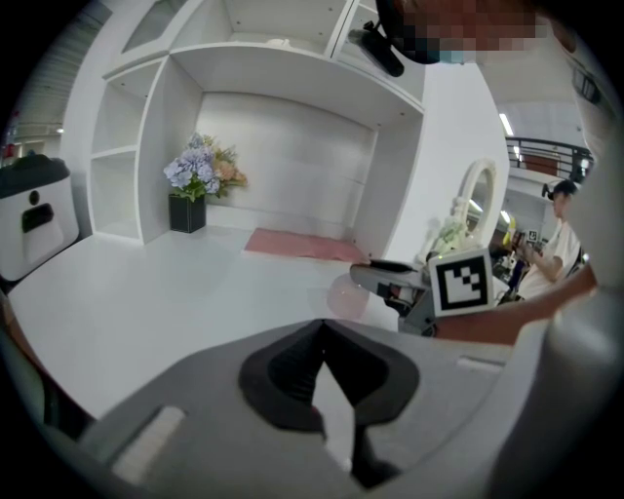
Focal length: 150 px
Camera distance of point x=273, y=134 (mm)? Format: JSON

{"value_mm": 429}

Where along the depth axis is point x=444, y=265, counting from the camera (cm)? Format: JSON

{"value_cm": 12.1}

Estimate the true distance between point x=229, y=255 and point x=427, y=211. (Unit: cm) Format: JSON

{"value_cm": 96.1}

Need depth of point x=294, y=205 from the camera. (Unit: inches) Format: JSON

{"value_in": 21.7}

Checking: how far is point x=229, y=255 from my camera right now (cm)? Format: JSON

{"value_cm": 34.3}

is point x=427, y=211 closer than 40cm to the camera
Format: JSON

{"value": false}

